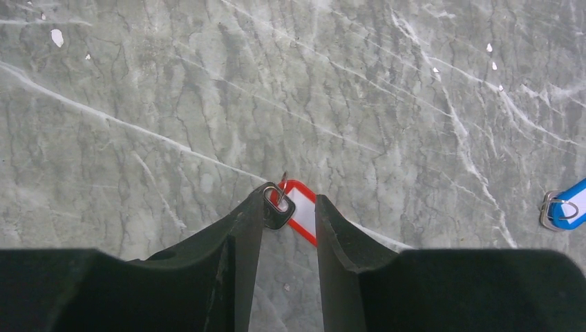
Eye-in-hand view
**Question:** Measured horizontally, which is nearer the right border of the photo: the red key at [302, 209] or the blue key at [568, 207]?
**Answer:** the blue key

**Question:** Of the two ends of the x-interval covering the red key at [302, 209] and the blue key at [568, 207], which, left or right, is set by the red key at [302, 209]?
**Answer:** left

